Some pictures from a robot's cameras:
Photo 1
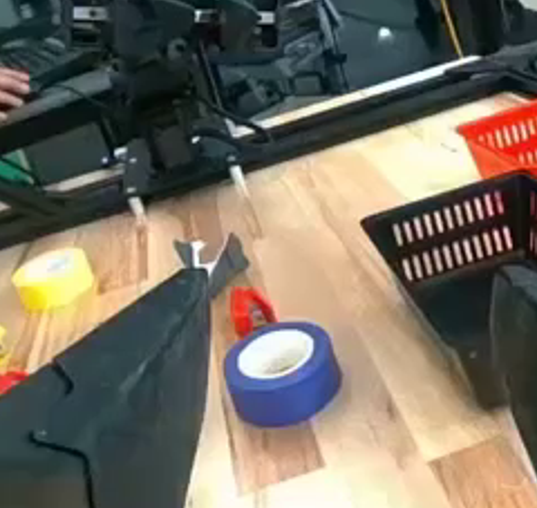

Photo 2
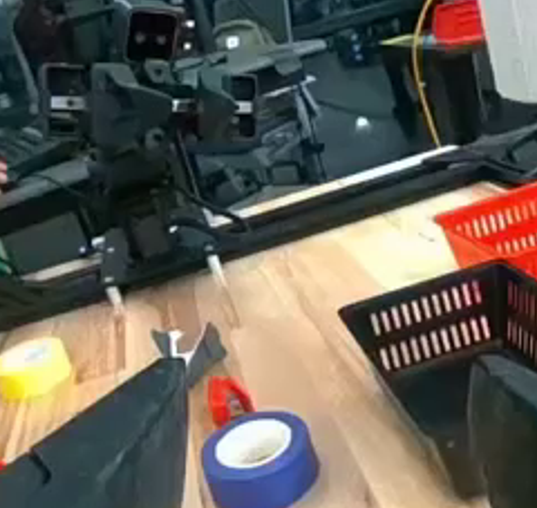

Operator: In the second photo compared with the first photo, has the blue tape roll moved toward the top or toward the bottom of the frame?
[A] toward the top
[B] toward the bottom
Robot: B
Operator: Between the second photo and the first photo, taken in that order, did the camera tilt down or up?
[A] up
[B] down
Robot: B
